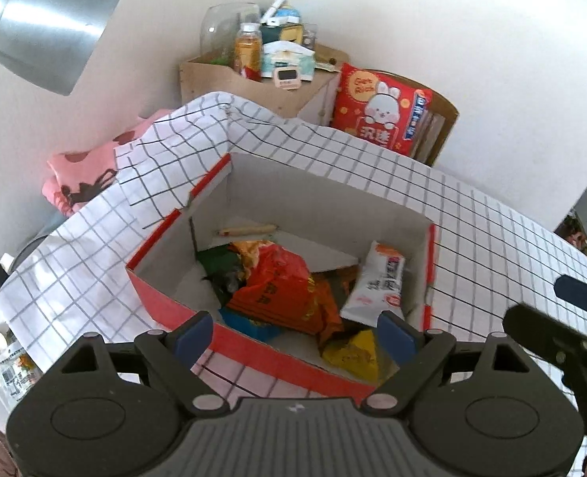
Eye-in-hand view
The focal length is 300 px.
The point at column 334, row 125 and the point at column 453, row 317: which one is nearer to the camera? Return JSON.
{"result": "point at column 453, row 317"}
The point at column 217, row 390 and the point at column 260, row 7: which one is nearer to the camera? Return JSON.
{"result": "point at column 217, row 390"}
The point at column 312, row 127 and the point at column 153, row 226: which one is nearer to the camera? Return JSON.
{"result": "point at column 153, row 226"}
